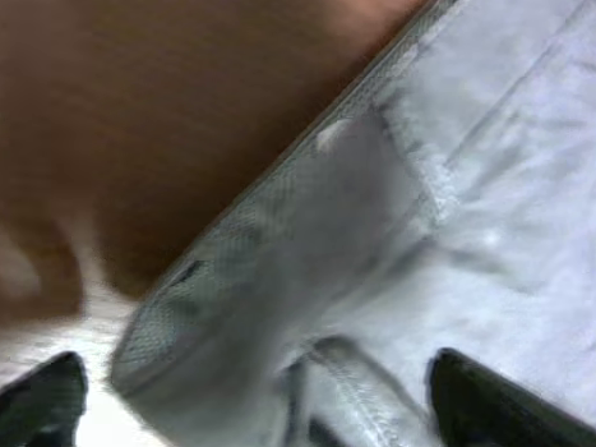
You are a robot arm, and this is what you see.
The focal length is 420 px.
What's nearer the camera in this picture, pixel [186, 35] or pixel [74, 415]?
Answer:
pixel [74, 415]
Depth check: is pixel [564, 244] in front of pixel [446, 92] from the camera's point of view?
Answer:
Nope
Which has the larger depth value, pixel [312, 243] or pixel [534, 231]?
Answer:
pixel [534, 231]
If you measured straight from pixel [534, 231] to pixel [290, 123] with a ruler, what would you get? In m, please. Round it. Leave out the unit.
Answer:
0.13
Could you estimate how far pixel [290, 123] is from the camera? In m, please. Round it. Leave out the unit.
Answer:
0.13
Estimate the distance that separates pixel [564, 244] and pixel [446, 92]. In m, please. Round it. Leave out the unit.
Answer:
0.11
